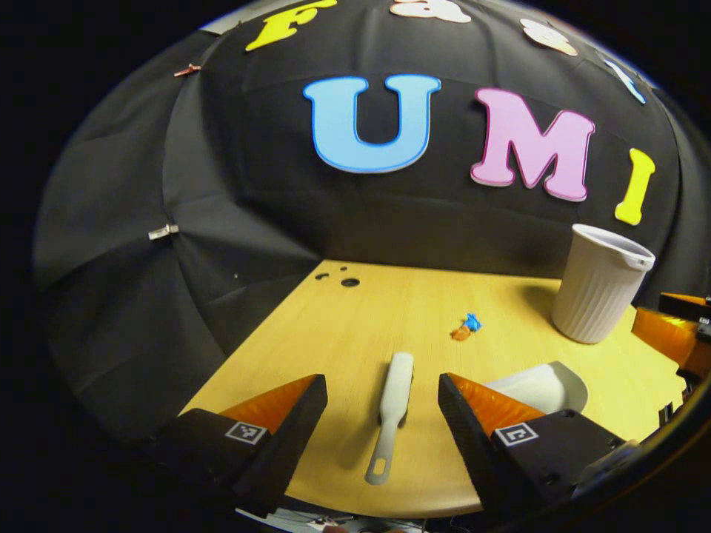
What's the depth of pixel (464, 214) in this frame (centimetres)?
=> 53.0 centimetres.
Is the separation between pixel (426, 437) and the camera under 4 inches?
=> No.
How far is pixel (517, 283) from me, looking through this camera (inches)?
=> The depth is 22.0 inches.
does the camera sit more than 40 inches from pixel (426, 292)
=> No.
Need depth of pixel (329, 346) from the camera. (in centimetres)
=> 40.2 centimetres, roughly.
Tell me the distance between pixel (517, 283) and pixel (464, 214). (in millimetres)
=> 282 millimetres or so.
